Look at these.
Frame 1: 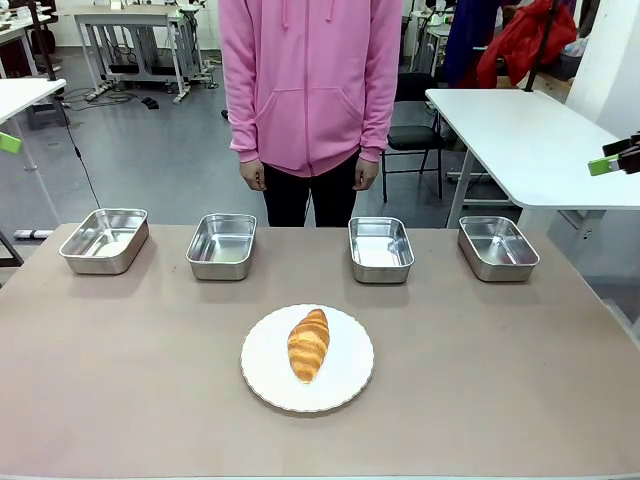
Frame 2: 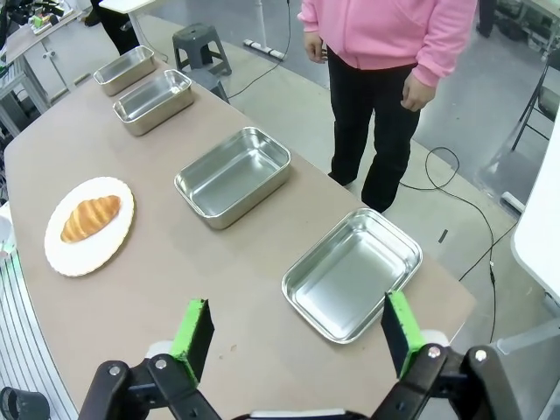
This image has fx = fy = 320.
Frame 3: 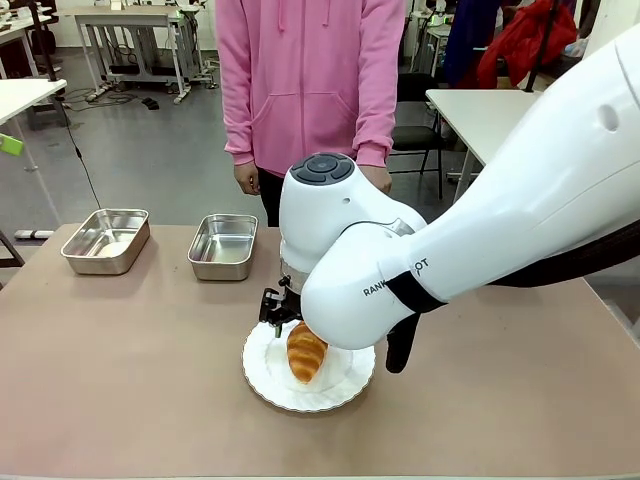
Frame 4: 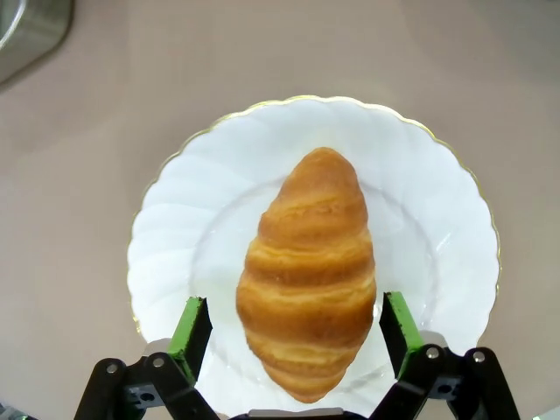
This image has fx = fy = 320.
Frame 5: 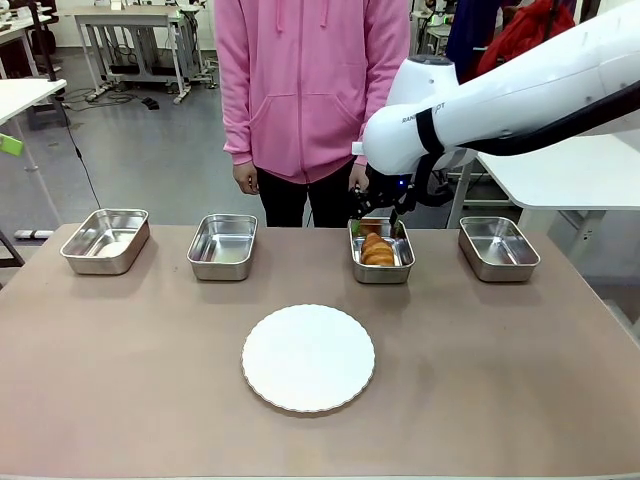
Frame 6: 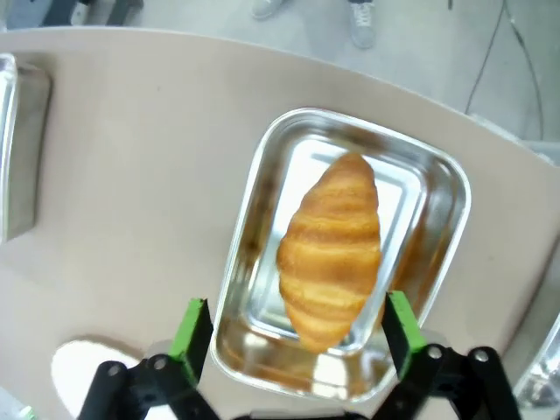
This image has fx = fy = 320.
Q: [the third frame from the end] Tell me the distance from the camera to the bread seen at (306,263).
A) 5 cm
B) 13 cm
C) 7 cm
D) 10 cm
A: B
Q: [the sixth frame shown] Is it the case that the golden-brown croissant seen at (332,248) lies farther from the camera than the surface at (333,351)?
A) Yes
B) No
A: B
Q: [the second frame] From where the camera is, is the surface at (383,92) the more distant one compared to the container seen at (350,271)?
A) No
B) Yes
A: B
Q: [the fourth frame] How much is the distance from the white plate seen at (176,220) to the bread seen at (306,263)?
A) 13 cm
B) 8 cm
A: B
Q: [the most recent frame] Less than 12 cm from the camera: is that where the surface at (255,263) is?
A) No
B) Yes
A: A
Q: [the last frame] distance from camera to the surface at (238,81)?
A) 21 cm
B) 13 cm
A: A
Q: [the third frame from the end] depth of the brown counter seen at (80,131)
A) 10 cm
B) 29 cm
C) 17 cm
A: C
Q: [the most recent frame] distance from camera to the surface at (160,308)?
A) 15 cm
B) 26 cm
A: B
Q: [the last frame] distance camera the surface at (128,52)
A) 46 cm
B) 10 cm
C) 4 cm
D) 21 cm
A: D
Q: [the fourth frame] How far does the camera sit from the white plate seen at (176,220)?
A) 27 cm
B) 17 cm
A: B
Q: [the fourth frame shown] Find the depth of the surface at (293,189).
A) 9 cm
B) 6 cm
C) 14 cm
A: C
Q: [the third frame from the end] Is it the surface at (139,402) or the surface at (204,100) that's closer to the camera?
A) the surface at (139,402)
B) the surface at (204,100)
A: A
